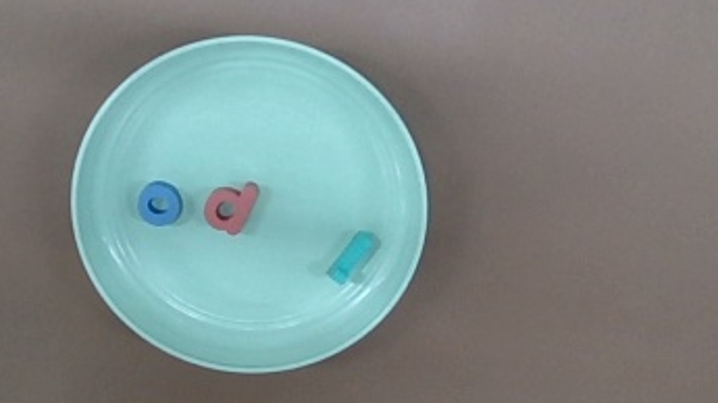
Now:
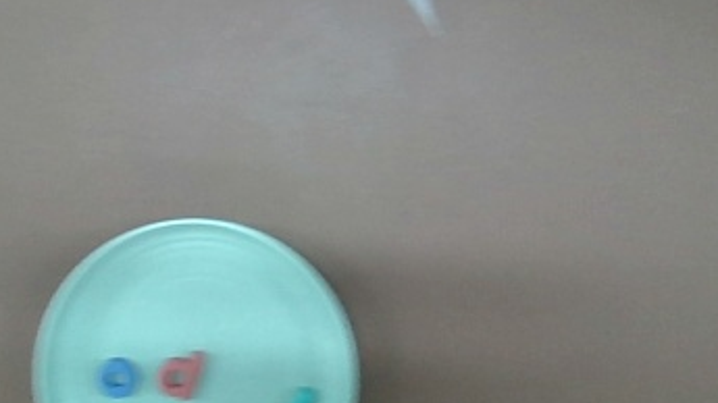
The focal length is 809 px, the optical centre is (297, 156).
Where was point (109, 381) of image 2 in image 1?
[151, 206]
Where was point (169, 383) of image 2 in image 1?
[216, 215]
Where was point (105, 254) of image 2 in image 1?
[156, 69]
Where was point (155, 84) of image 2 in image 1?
out of view
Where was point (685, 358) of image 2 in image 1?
out of view
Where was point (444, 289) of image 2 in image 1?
[531, 141]
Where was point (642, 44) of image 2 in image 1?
out of view
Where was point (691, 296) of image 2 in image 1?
out of view
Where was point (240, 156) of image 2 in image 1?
out of view
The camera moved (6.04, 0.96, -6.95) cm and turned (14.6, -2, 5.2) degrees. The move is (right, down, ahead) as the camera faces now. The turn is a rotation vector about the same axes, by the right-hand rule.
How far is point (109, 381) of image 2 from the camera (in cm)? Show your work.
In image 1: (151, 206)
Lens distortion: small
Corrected for the turn = (151, 206) rotated by (-14.6, 2, -5.2) degrees = (188, 433)
Disparity in x = 188 - 109 = 79 px
Pixels from centre = 188 - 297 = -109 px
Depth = (focal length · move right - pixels from centre · move ahead) / disparity = (809 · 6.04 - (-109) · (-6.95)) / 79 = (4886.36 - 757.55) / 79 = 4128.81 / 79 = 52.3 cm
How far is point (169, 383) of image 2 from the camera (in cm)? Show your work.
In image 1: (216, 215)
Lens distortion: small
Corrected for the turn = (216, 215) rotated by (-14.6, 2, -5.2) degrees = (257, 437)
Disparity in x = 257 - 169 = 88 px
Pixels from centre = 257 - 297 = -40 px
Depth = (focal length · move right - pixels from centre · move ahead) / disparity = (809 · 6.04 - (-40) · (-6.95)) / 88 = (4886.36 - 278) / 88 = 4608.36 / 88 = 52.4 cm
